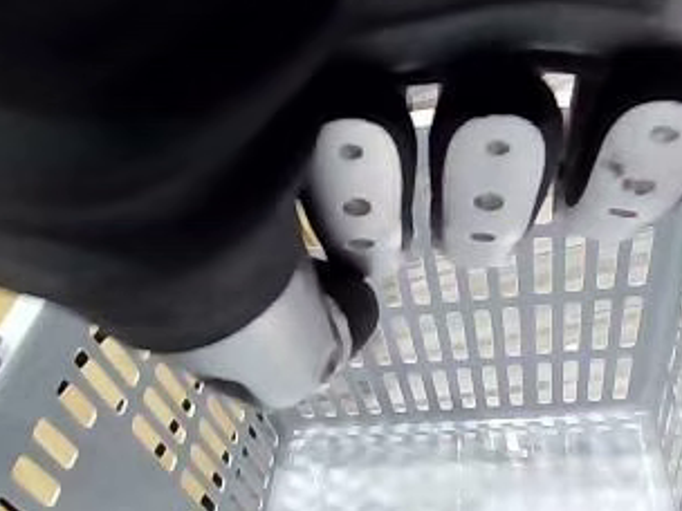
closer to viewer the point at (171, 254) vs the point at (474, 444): point at (171, 254)
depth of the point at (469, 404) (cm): 36.8
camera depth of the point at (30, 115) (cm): 5.4
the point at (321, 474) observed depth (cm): 36.8
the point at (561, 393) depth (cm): 35.2
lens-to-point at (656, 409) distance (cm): 32.9
